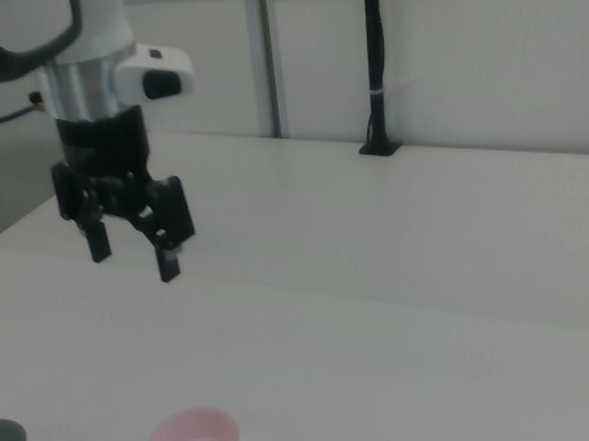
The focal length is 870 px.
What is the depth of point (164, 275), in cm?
81.5
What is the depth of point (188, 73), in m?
0.724
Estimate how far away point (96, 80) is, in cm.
70.3
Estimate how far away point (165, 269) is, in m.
0.811
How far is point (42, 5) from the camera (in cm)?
62.6
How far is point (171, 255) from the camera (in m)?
0.802
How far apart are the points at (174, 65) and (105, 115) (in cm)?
7.2
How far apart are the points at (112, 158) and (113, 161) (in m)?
0.003
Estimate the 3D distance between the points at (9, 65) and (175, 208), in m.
0.195
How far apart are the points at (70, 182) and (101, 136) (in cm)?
10.4
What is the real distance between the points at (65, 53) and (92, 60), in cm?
2.2
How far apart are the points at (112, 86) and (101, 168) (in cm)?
7.3
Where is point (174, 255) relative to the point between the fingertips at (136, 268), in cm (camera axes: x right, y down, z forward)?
4.1, -0.9, -4.4
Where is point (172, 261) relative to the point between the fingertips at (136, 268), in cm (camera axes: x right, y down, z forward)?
3.9, -0.3, -4.6
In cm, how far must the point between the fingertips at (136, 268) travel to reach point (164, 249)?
6.2
